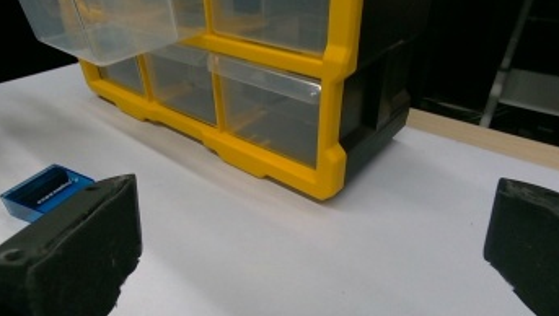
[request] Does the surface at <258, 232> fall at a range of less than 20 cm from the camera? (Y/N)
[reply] N
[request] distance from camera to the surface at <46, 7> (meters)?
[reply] 0.271 m
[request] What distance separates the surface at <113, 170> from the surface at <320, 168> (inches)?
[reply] 8.3 in
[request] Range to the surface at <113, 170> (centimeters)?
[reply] 35.0 cm
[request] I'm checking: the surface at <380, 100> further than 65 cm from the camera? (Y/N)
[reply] N
